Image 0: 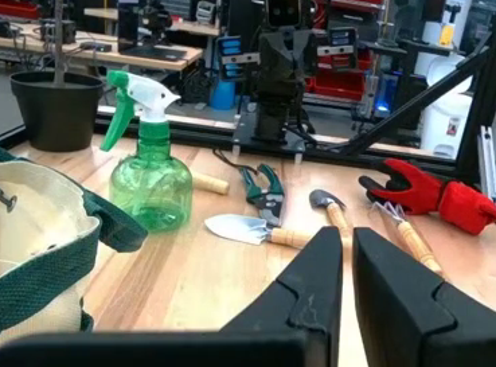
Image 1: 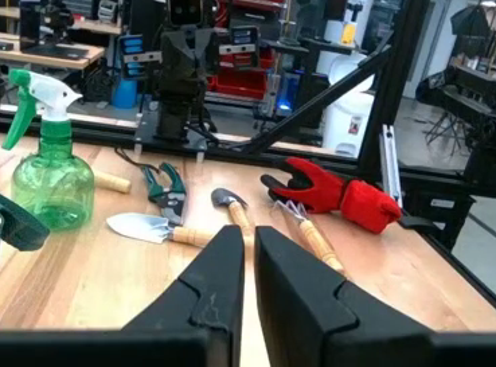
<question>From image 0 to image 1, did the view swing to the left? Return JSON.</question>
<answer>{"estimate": "no"}</answer>
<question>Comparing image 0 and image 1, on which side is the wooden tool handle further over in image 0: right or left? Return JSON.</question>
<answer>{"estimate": "right"}</answer>
